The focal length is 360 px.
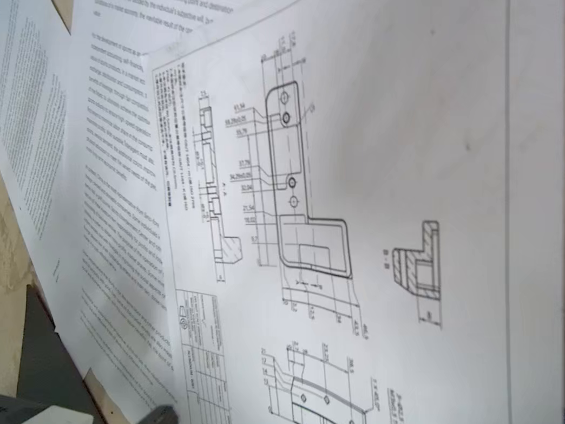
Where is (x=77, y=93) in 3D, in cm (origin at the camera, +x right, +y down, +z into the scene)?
(-14.0, -7.8, 29.8)

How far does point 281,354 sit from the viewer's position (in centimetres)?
17.4

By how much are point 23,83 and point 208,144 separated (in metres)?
0.267

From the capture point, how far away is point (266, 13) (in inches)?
6.32

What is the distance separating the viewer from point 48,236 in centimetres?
37.0

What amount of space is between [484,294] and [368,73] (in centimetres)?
8.2

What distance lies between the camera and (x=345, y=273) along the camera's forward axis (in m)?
0.143

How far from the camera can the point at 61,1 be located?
30.2cm

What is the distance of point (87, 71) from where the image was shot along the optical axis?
28.4 centimetres

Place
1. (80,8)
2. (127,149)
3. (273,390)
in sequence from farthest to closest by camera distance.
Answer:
(80,8) > (127,149) > (273,390)

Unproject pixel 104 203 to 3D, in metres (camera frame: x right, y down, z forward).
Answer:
(-0.119, -0.005, 0.286)

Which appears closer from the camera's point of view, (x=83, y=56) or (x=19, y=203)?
(x=83, y=56)

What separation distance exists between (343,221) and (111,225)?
19.7cm

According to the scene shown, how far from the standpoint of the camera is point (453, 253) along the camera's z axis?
0.366 ft

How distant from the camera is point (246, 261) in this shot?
18.5cm

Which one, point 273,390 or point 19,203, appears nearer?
point 273,390

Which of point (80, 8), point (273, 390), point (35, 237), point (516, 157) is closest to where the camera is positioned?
point (516, 157)

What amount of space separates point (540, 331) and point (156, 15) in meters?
0.229

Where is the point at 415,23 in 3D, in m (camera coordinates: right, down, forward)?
(0.044, -0.058, 0.114)

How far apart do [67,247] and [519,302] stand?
0.344 meters

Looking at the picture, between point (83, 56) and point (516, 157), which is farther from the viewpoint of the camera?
point (83, 56)

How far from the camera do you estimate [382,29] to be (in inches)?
4.84

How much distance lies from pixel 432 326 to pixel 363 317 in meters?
0.028
